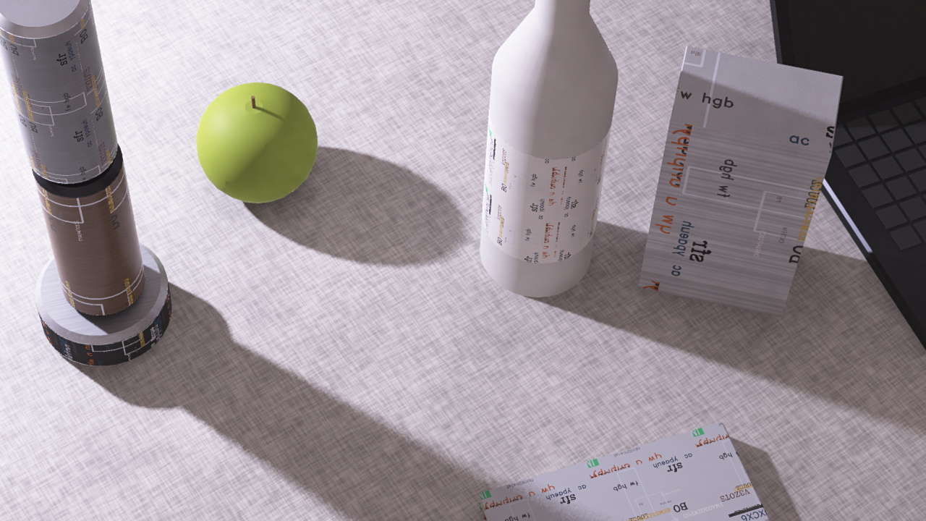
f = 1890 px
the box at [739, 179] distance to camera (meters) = 1.16
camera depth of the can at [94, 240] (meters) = 1.13
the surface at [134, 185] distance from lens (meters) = 1.31
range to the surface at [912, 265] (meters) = 1.28
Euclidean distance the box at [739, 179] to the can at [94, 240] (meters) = 0.39
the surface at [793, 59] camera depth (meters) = 1.32
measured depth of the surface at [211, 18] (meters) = 1.40
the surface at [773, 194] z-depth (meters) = 1.16
